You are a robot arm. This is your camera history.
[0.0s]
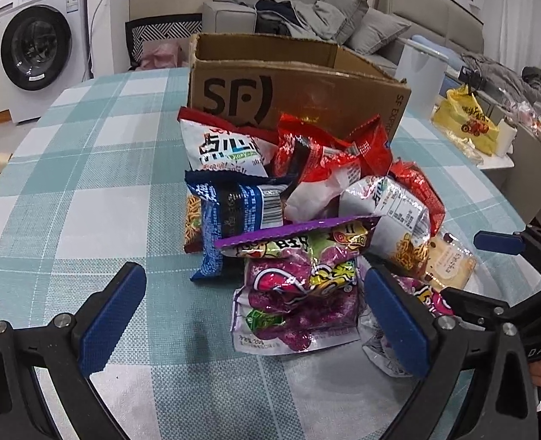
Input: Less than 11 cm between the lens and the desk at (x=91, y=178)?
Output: No.
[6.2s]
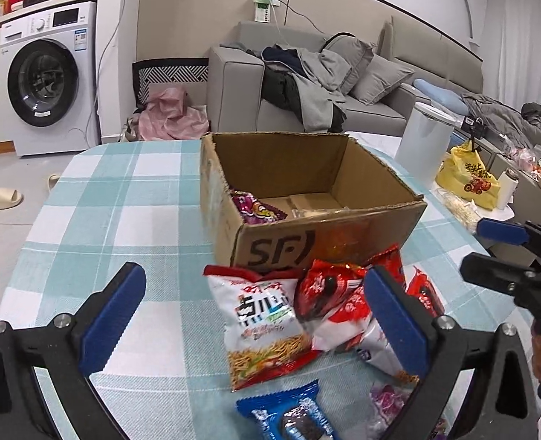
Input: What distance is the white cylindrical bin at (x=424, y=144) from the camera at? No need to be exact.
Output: ~68 cm.
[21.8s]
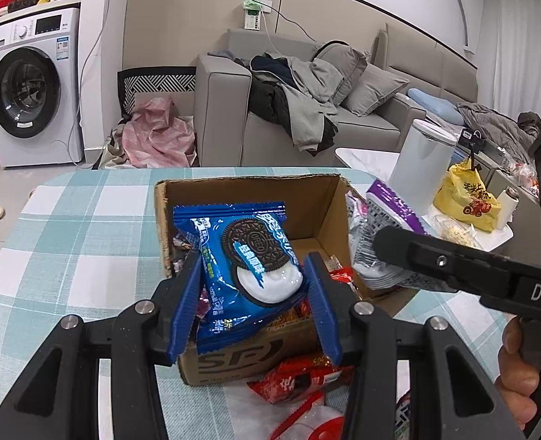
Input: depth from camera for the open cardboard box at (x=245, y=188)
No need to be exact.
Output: ~28 cm.
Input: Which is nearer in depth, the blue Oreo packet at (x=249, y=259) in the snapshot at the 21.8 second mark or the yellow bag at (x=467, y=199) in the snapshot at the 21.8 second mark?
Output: The blue Oreo packet.
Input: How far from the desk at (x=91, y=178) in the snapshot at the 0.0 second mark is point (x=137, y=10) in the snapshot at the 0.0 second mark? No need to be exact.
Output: ~174 cm.
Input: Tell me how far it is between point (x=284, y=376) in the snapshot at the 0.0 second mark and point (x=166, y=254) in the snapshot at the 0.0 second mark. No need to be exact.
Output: ~12 cm.
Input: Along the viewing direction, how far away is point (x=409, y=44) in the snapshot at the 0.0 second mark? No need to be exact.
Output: ~56 cm.
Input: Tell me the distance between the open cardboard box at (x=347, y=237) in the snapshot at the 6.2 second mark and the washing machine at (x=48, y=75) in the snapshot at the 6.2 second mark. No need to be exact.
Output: ~158 cm.
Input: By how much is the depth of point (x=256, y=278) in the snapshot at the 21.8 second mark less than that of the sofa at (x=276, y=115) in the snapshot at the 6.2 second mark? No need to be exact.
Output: 120 cm.
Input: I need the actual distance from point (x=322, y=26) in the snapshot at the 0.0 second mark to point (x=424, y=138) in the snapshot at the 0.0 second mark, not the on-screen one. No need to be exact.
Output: ~123 cm.
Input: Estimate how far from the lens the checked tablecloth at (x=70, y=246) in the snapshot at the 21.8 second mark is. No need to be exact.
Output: ~28 cm.
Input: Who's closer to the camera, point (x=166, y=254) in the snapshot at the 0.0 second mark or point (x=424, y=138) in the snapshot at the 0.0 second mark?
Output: Point (x=166, y=254) in the snapshot at the 0.0 second mark.
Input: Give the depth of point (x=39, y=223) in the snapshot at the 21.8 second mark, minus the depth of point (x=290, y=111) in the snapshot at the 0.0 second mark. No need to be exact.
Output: 8 cm.
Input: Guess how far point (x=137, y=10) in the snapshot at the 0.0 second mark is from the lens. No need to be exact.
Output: ~114 cm.
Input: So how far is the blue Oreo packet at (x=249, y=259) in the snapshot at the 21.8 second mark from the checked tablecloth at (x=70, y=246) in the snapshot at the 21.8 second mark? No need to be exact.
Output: ~30 cm.
